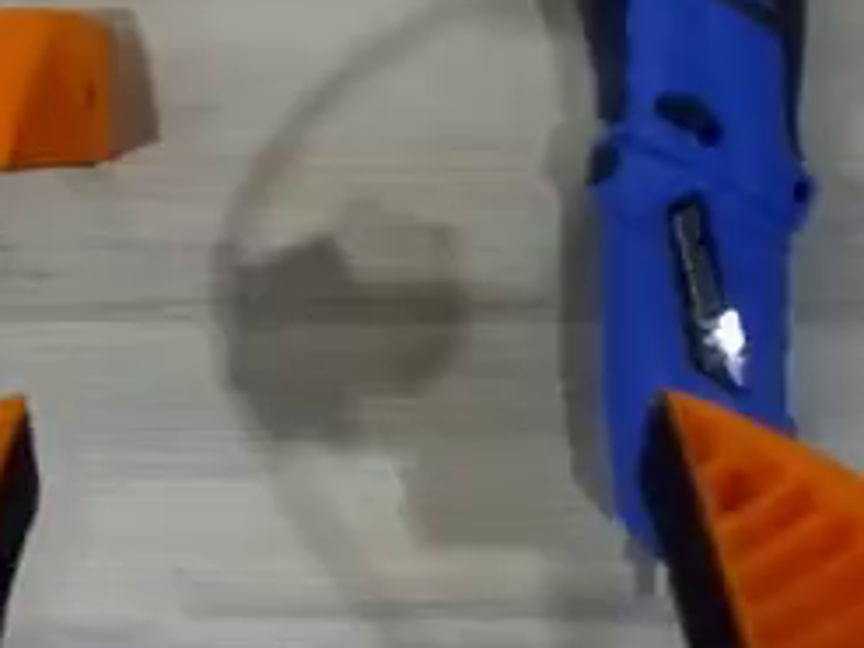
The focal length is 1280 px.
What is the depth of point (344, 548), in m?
0.380
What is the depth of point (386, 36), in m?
0.352
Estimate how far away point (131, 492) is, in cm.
38.3
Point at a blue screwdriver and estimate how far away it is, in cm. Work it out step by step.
Pixel: (697, 71)
Edge pixels: (592, 153), (798, 148)
Apparent size = sqrt((798 - 592)^2 + (153 - 148)^2) = 206 px
Physical size: about 5.0 cm
Depth = focal length * physical size / apparent size = 1280 * 5.0 / 206 = 31.1 cm
